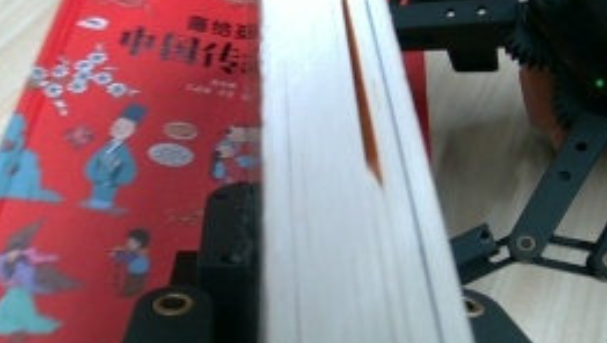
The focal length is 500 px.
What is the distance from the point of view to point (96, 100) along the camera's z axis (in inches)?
7.87

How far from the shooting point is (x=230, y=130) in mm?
207

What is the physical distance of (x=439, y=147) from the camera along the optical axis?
0.243 meters

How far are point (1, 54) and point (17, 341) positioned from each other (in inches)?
5.25

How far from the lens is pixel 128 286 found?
0.167m

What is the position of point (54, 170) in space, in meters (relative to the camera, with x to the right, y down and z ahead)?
(-0.095, -0.001, 0.181)

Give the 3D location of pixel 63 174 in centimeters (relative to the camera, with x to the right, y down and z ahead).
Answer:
(-9.1, 0.1, 18.1)

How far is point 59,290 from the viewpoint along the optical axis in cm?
16.1

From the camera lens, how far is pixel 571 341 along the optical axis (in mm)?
209

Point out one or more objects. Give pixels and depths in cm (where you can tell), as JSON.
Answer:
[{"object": "red book", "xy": [100, 144], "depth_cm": 19.1}, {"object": "thick page block", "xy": [332, 144]}]

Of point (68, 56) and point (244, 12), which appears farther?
point (244, 12)

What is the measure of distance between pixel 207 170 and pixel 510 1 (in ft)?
0.403

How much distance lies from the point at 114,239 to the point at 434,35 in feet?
0.455

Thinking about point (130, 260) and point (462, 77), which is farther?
point (462, 77)

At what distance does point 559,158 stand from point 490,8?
0.058m

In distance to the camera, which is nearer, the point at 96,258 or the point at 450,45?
the point at 96,258

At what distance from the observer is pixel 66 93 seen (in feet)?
0.651

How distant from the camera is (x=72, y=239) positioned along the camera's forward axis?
0.559ft
